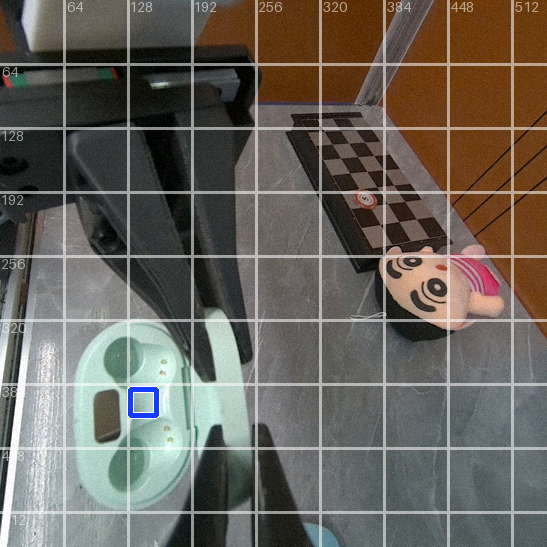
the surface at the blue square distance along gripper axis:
1.5 cm
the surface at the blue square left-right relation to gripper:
left
